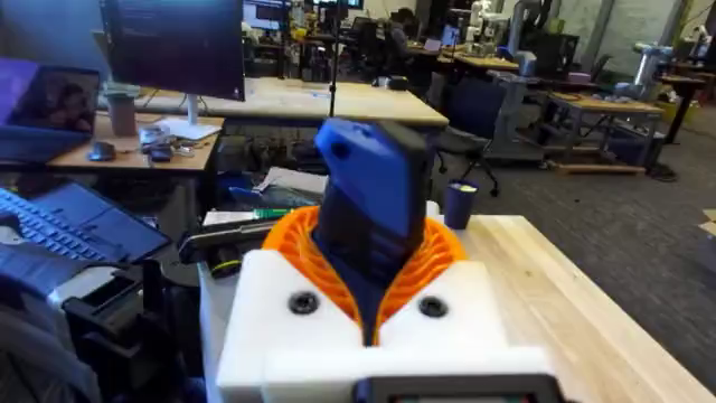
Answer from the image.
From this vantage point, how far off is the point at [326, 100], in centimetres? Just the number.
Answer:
252.7
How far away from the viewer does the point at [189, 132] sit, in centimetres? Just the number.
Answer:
170.9
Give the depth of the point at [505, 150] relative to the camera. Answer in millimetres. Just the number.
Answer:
4435
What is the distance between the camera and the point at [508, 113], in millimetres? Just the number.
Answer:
4448
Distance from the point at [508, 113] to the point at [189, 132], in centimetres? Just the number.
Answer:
363.5
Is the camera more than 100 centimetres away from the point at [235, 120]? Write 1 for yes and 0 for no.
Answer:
1
